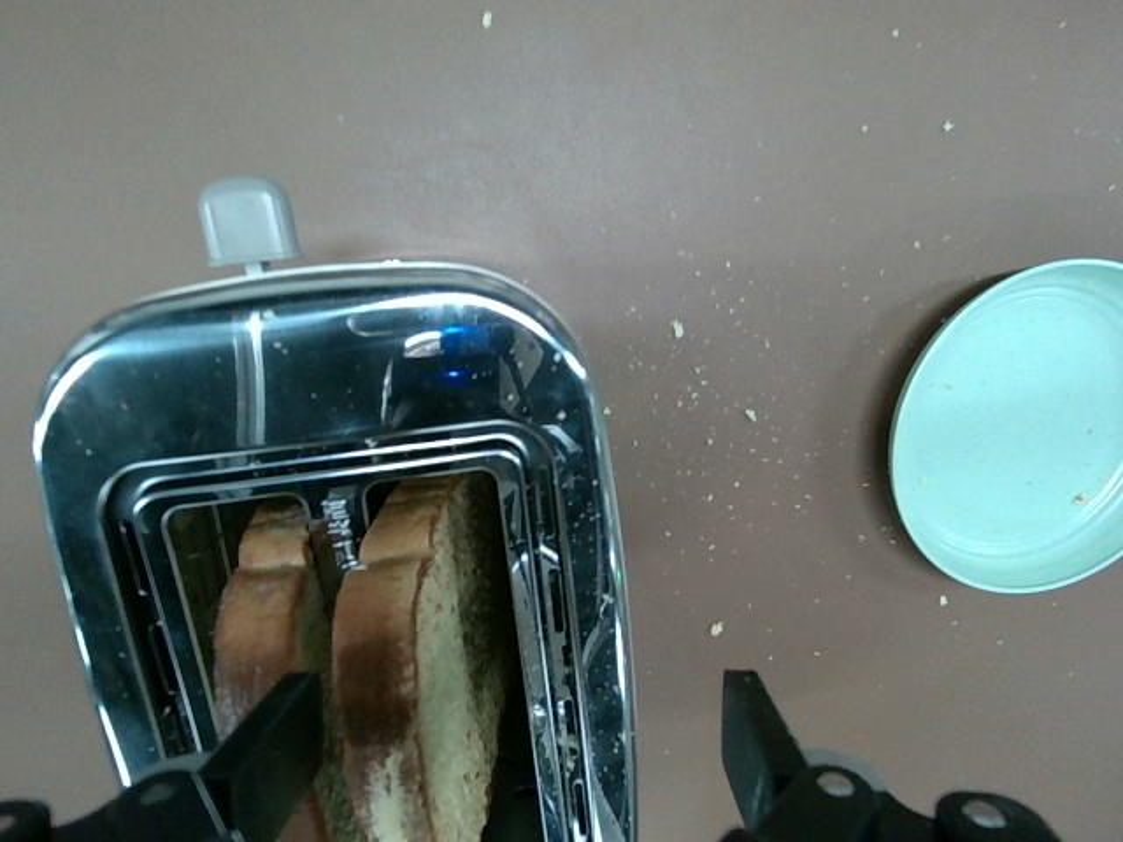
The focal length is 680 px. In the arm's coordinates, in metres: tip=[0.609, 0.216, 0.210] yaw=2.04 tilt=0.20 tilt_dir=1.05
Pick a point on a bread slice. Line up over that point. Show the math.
Bread slice: pixel (423, 630)
Spot straight below the gripper: (518, 619)
Gap right in the picture ≈ -0.023 m
Gap up in the picture ≈ 0.017 m
Picture right, in the arm's axes = (cos(yaw), sin(yaw)) = (cos(2.04), sin(2.04)) = (-0.452, 0.892)
Picture up, in the arm's axes = (-sin(yaw), cos(yaw)) = (-0.892, -0.452)
Move = gap right × picture right + gap up × picture up = -0.023 × (-0.452, 0.892) + 0.017 × (-0.892, -0.452) = (-0.005, -0.028) m
Target = tip + move = (0.609, 0.216) + (-0.005, -0.028) = (0.604, 0.188) m
Length of the move = √((-0.005)² + (-0.028)²) = 0.028 m
Lined up before the move (within 0.02 m)? 0.028 ≥ 0.02, so no
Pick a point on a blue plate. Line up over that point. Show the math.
Blue plate: pixel (1008, 425)
Spot straight below the gripper: (518, 619)
Gap right in the picture ≈ 0.300 m
Gap up in the picture ≈ -0.004 m
Picture right, in the arm's axes = (cos(yaw), sin(yaw)) = (cos(2.04), sin(2.04)) = (-0.452, 0.892)
Picture up, in the arm's axes = (-sin(yaw), cos(yaw)) = (-0.892, -0.452)
Move = gap right × picture right + gap up × picture up = 0.300 × (-0.452, 0.892) + (-0.004) × (-0.892, -0.452) = (-0.132, 0.269) m
Target = tip + move = (0.609, 0.216) + (-0.132, 0.269) = (0.477, 0.485) m
Length of the move = √((-0.132)² + 0.269²) = 0.300 m
Lined up before the move (within 0.02 m)? 0.300 ≥ 0.02, so no
